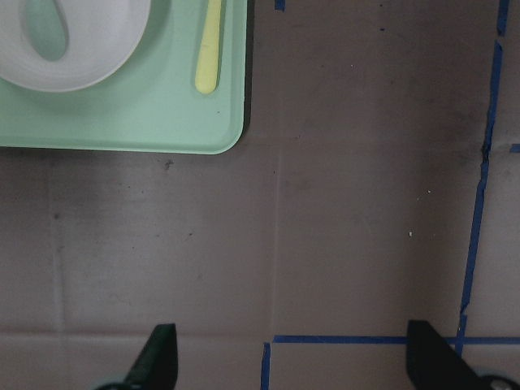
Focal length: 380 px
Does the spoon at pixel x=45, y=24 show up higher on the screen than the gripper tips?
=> yep
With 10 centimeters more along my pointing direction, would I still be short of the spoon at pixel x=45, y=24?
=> yep
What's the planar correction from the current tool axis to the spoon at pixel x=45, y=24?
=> left by 22.9 centimeters, up by 20.5 centimeters
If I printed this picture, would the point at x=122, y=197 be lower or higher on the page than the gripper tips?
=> higher
